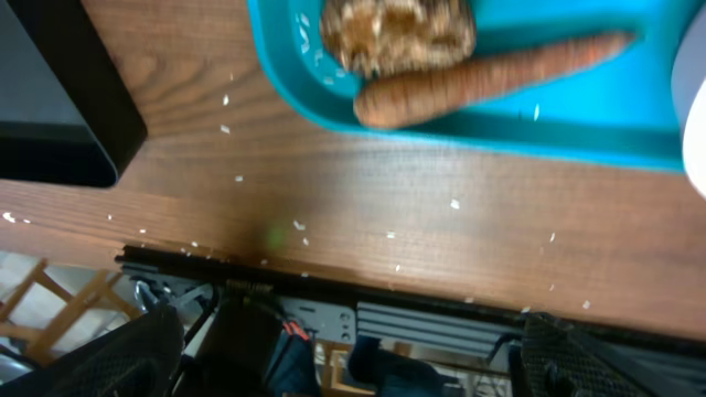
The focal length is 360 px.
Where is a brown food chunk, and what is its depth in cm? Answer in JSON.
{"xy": [388, 36], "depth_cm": 15.6}
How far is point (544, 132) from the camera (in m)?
0.184
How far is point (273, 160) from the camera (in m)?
0.249
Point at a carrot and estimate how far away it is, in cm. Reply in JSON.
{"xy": [403, 99], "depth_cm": 16.9}
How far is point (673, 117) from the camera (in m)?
0.171
